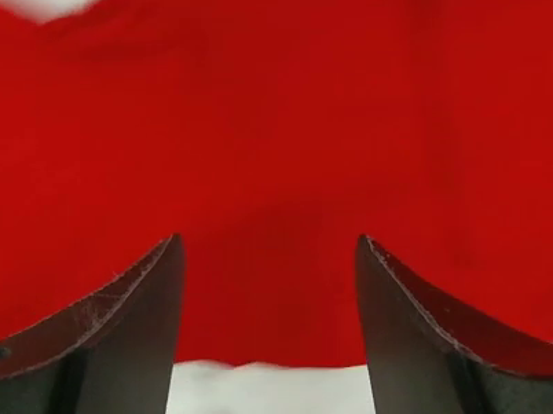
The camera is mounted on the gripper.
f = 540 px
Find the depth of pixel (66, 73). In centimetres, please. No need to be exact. The depth is 21 centimetres.
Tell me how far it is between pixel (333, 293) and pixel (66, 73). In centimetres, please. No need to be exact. roughly 16 centimetres
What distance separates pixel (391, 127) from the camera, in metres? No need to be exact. Approximately 0.26 metres.
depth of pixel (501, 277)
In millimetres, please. Its depth is about 301 millimetres.
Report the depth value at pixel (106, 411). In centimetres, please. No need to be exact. 8 centimetres or so.
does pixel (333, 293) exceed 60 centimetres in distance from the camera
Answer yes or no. No
